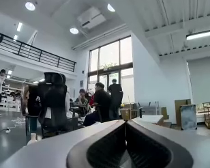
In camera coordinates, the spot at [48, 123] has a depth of 1.461 m.
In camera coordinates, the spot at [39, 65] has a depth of 5.391 m.
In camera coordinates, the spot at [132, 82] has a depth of 4.790 m.
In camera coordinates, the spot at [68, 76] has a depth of 6.708 m.
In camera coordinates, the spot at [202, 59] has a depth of 2.833 m.
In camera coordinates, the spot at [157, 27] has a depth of 2.180 m.
